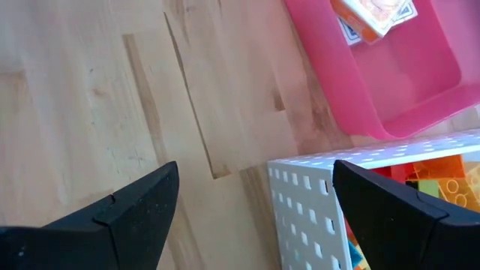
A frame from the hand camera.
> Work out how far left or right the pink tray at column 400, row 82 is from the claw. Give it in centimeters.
Right 16.7 centimeters
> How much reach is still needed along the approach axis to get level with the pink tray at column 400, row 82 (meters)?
0.174 meters
